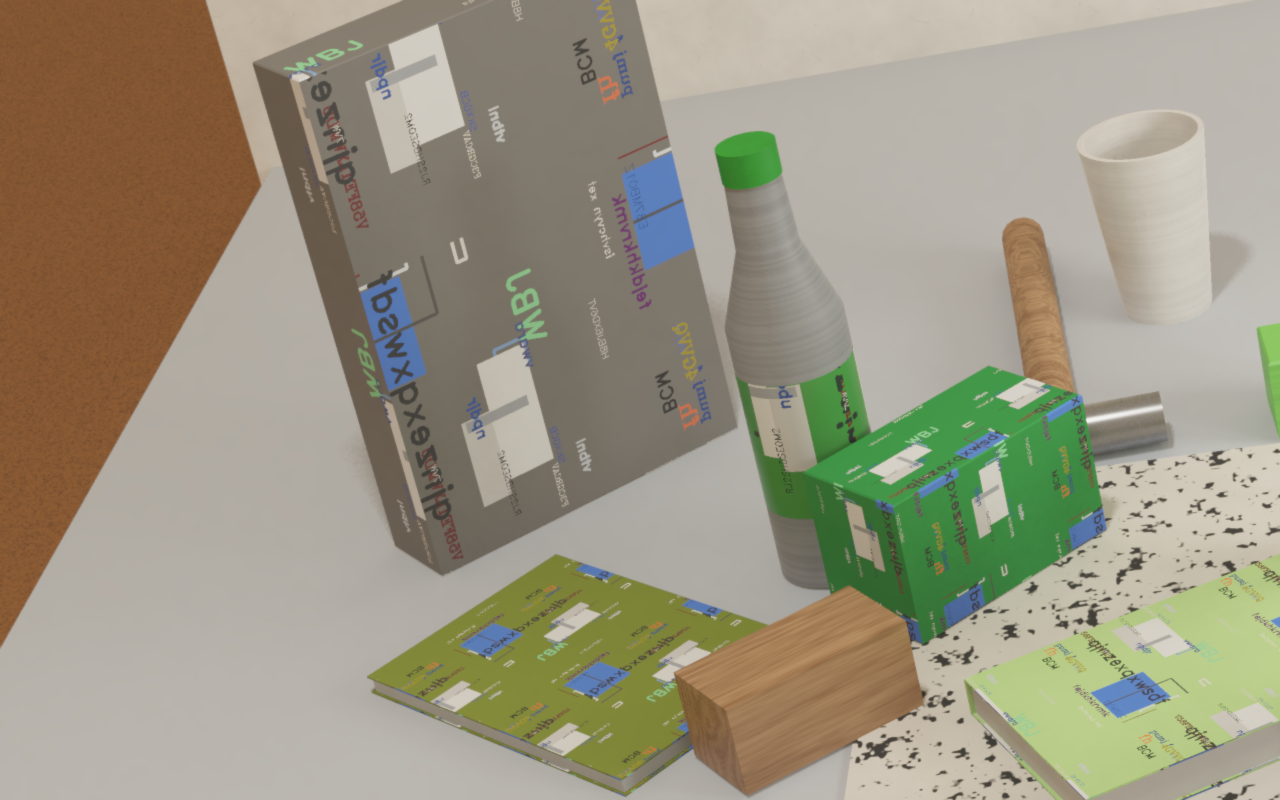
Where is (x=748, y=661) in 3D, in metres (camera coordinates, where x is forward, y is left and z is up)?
(1.441, -0.050, -0.120)

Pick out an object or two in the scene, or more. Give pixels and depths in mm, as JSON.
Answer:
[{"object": "book", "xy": [568, 671], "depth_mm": 1546}, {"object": "bottle", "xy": [785, 349], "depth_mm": 1521}]

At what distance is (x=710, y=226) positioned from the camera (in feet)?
6.683

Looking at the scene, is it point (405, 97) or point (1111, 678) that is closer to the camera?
point (1111, 678)

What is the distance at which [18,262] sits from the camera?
4.533m

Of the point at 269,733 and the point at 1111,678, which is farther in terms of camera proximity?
the point at 269,733

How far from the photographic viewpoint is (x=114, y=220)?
15.091 feet

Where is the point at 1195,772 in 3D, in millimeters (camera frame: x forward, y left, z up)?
(1346, -238, -160)

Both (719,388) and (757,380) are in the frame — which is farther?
(719,388)

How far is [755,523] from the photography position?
1.661 metres

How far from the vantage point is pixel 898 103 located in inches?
84.91

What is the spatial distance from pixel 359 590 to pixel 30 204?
3172 millimetres

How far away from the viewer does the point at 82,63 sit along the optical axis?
5329 millimetres

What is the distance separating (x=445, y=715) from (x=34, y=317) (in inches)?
113.60

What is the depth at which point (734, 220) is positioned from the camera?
1515 millimetres

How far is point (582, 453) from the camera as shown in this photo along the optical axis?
67.47 inches

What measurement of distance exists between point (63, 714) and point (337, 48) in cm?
37.7

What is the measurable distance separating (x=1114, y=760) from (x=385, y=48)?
52.5cm
